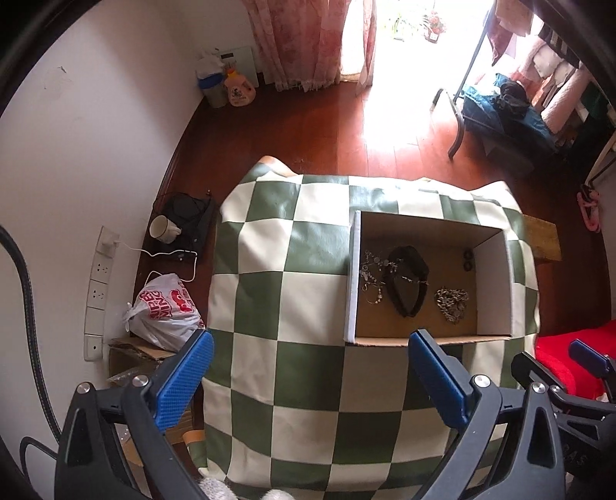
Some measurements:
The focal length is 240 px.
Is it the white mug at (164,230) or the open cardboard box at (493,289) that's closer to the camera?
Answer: open cardboard box
